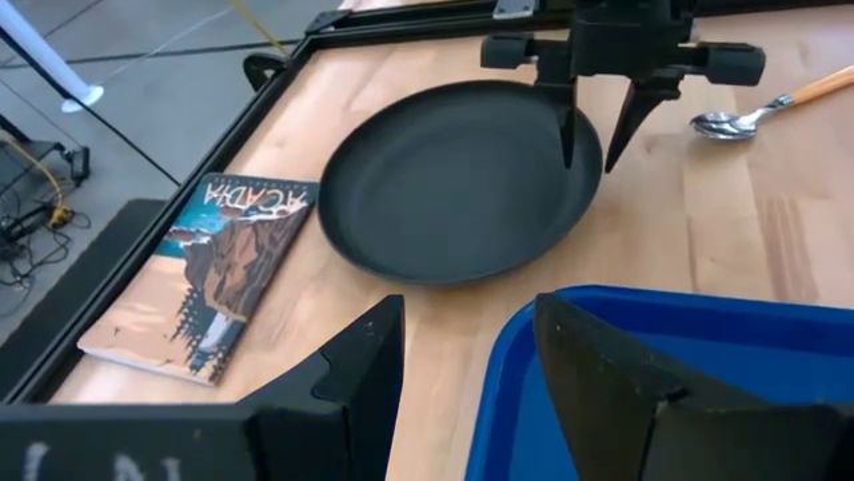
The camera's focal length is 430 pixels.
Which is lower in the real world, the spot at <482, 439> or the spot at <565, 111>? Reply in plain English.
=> It's the spot at <482, 439>.
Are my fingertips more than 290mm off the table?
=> no
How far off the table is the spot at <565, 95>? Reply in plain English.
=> It's 92mm up.
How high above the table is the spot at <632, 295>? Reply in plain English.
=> It's 22mm up.
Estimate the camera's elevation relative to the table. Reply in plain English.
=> The camera is at 289mm.
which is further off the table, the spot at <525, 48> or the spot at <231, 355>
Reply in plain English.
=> It's the spot at <525, 48>.
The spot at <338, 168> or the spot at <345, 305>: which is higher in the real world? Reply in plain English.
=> The spot at <338, 168> is higher.
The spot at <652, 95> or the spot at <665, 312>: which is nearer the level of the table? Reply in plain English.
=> It's the spot at <665, 312>.
